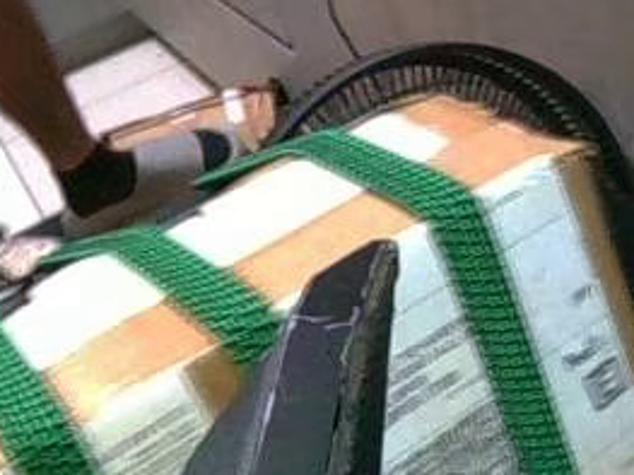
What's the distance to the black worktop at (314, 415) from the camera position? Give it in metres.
no black worktop in view
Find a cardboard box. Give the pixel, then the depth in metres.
(112, 418), 0.249 m
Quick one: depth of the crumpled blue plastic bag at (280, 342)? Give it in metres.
can't see any crumpled blue plastic bag
